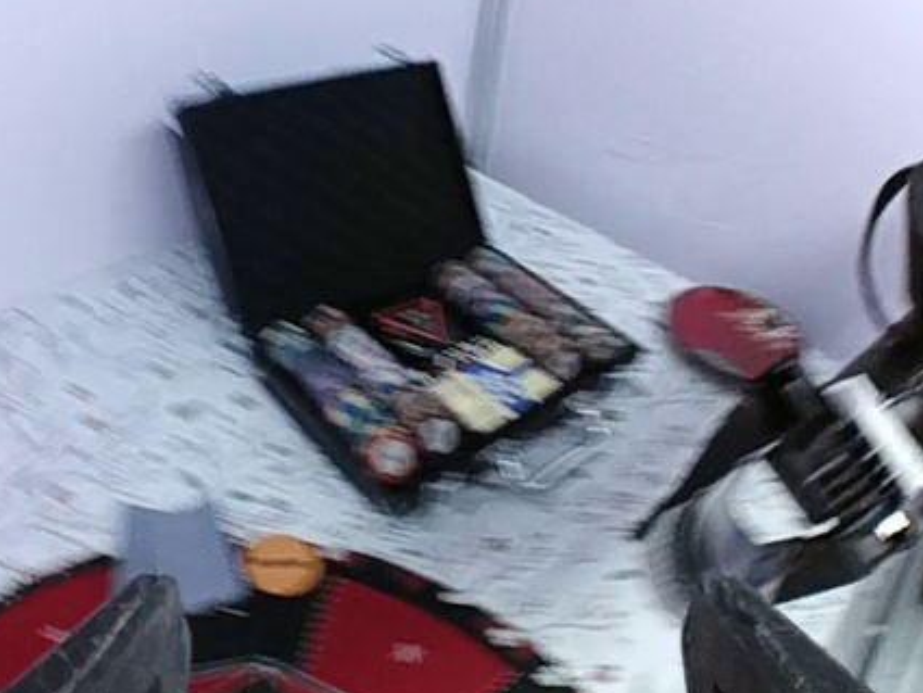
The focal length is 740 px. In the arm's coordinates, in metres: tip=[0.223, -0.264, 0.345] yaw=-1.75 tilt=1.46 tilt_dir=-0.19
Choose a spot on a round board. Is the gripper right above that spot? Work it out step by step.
Round board: pixel (342, 672)
Going straight down, the gripper lands: below the image
Gap right in the image ≈ -0.011 m
Gap up in the image ≈ 0.147 m
Image right, in the arm's axes = (cos(yaw), sin(yaw)) = (cos(-1.75), sin(-1.75)) = (-0.178, -0.984)
Image up, in the arm's axes = (-sin(yaw), cos(yaw)) = (0.984, -0.178)
Move = gap right × image right + gap up × image up = -0.011 × (-0.178, -0.984) + 0.147 × (0.984, -0.178) = (0.147, -0.015) m
Goal = tip + move = (0.223, -0.264) + (0.147, -0.015) = (0.370, -0.279) m
Length of the move = √(0.147² + (-0.015)²) = 0.148 m
Lined up (within 0.02 m)? 0.148 ≥ 0.02, so no
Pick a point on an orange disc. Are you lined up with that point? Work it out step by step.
Orange disc: pixel (283, 568)
Going straight down, the gripper lands: below the image
Gap right in the image ≈ -0.057 m
Gap up in the image ≈ 0.218 m
Image right, in the arm's axes = (cos(yaw), sin(yaw)) = (cos(-1.75), sin(-1.75)) = (-0.178, -0.984)
Image up, in the arm's axes = (-sin(yaw), cos(yaw)) = (0.984, -0.178)
Move = gap right × image right + gap up × image up = -0.057 × (-0.178, -0.984) + 0.218 × (0.984, -0.178) = (0.225, 0.017) m
Goal = tip + move = (0.223, -0.264) + (0.225, 0.017) = (0.448, -0.247) m
Length of the move = √(0.225² + 0.017²) = 0.226 m
Lined up (within 0.02 m)? 0.226 ≥ 0.02, so no
